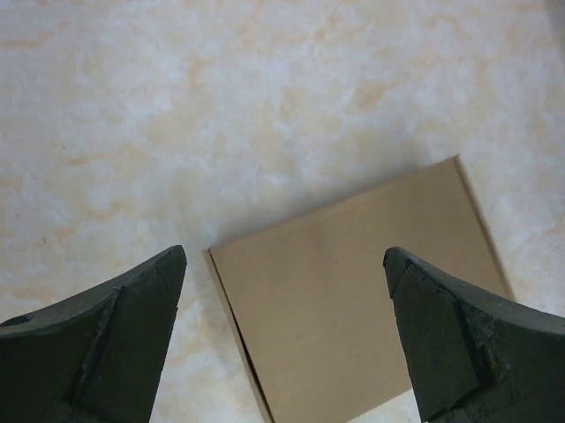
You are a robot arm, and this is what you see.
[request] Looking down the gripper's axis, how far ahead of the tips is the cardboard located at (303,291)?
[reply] approx. 2.3 in
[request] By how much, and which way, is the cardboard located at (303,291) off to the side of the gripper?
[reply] 0.5 in right
